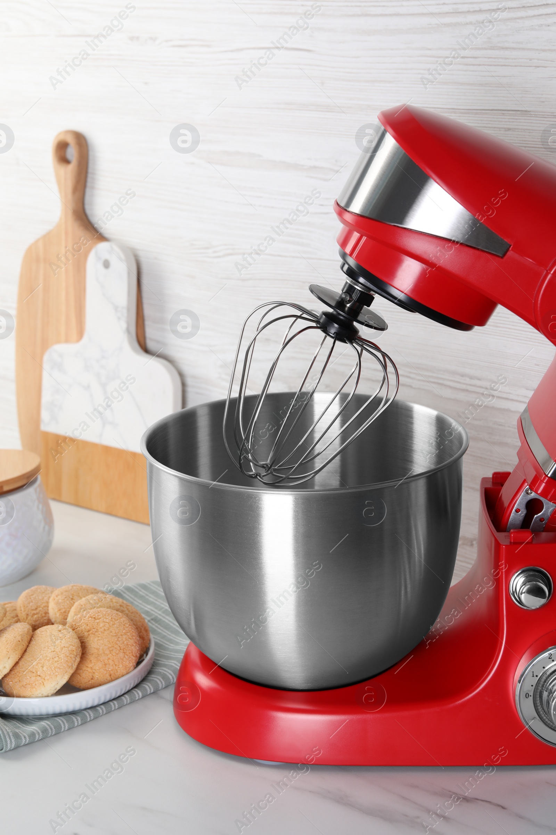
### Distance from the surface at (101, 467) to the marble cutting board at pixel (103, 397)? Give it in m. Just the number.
0.075

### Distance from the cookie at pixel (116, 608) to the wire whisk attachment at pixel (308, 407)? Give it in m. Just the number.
0.226

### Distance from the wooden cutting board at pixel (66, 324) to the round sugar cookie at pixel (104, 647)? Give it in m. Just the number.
0.448

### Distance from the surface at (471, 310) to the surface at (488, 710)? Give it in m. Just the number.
0.269

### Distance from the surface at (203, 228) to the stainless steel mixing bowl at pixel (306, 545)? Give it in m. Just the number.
0.450

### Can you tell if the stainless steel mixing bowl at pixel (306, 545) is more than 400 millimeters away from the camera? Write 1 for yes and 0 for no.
1

